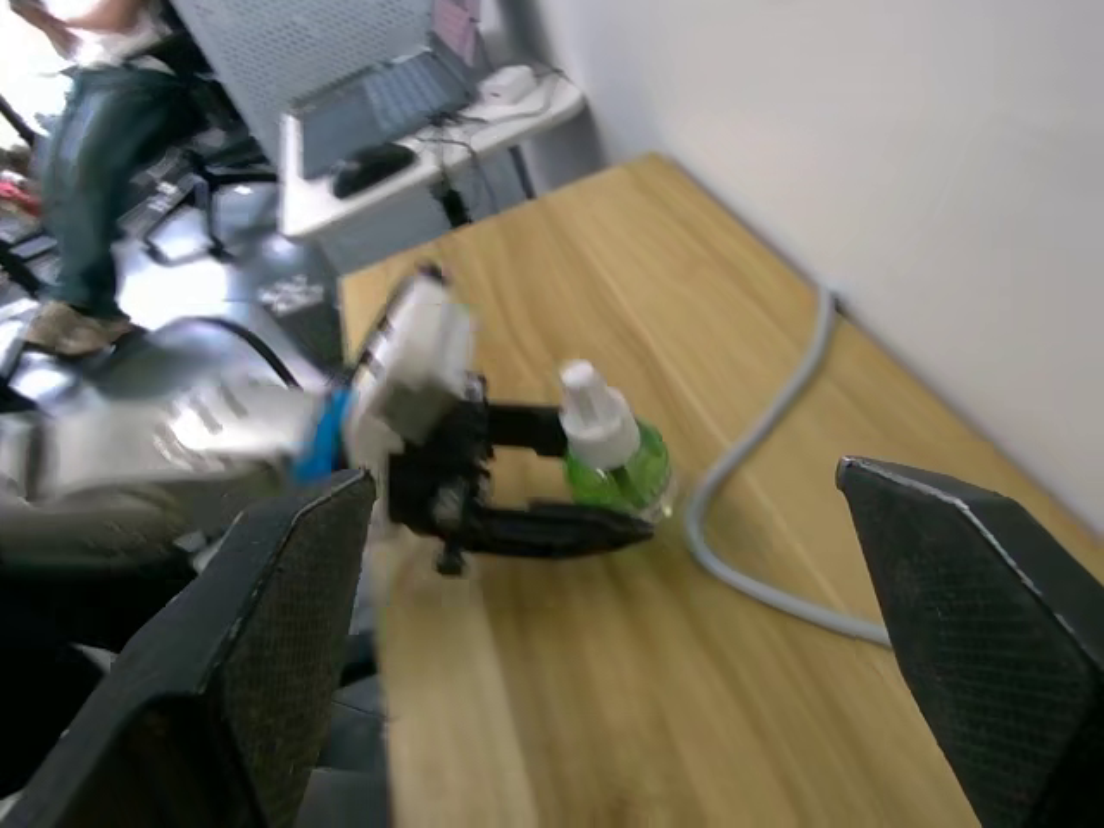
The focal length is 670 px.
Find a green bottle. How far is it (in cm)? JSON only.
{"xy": [618, 461], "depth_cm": 31.4}
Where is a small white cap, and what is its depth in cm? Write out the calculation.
Position in the image: (595, 414)
Opposite edges: (565, 427), (624, 401)
Size in the image = √((624 - 565)² + (427 - 401)²) = 64 px
True size ≈ 3.0 cm
Depth = focal length × true size / size in the image = 670 × 3.0 / 64 = 31.4 cm
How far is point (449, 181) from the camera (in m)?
0.84
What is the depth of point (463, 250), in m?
0.57
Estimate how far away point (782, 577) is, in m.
0.29
